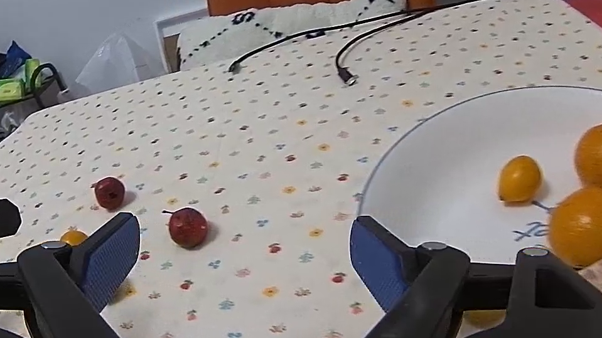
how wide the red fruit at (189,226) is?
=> 0.025 metres
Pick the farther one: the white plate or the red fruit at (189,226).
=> the red fruit
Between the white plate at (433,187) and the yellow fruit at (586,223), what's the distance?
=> 0.094 metres
